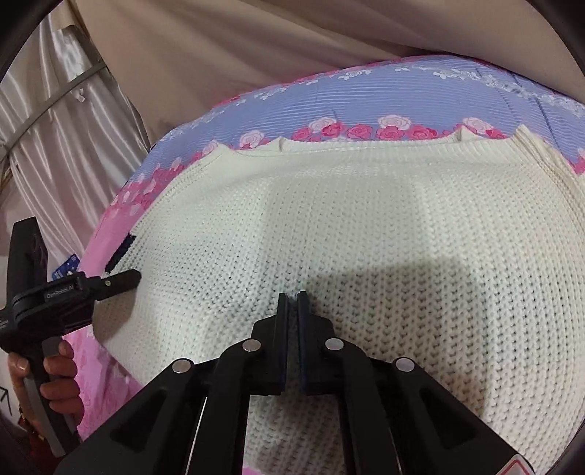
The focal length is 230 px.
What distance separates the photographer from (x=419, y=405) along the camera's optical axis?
0.046 metres

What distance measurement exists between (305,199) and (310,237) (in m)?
0.033

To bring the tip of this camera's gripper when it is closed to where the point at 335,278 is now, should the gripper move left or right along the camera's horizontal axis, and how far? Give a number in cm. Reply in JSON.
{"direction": "right", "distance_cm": 2.2}

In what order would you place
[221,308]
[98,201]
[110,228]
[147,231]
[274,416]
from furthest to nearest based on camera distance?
[98,201]
[110,228]
[147,231]
[221,308]
[274,416]

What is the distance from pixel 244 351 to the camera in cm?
7.2

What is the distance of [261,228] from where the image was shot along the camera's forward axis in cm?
15.2

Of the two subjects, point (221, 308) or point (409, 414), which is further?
point (221, 308)

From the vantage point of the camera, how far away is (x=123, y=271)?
17.8 centimetres

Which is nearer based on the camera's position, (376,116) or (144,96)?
(376,116)

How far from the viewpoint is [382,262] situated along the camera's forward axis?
0.366 feet

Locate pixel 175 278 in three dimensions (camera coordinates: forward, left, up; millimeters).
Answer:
(154, 87, -23)

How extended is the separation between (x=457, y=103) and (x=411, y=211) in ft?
0.649

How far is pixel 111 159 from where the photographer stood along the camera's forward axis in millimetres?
522

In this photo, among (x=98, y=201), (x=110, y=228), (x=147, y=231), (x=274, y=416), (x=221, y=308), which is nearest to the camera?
(x=274, y=416)

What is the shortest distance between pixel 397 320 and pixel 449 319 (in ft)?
0.086

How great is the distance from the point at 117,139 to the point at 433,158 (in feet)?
2.708

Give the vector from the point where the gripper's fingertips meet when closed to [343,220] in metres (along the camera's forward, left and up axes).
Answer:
(0.006, -0.030, 0.053)

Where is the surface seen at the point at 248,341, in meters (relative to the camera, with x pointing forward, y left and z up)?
(0.077, 0.016, -0.034)

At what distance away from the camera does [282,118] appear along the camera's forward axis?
0.914 feet

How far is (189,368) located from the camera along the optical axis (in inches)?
2.49

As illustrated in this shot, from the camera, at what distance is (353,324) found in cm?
10.0

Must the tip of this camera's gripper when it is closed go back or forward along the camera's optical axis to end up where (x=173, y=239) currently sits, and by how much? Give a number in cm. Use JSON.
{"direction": "forward", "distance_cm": 5.5}

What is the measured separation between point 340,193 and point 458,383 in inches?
5.22

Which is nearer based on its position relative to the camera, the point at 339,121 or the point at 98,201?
the point at 339,121

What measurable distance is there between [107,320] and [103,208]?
0.614 meters

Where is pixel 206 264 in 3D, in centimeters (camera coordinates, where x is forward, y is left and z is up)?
(15.1, 5.9, -1.2)

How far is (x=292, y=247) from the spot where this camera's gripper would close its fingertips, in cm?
3.7
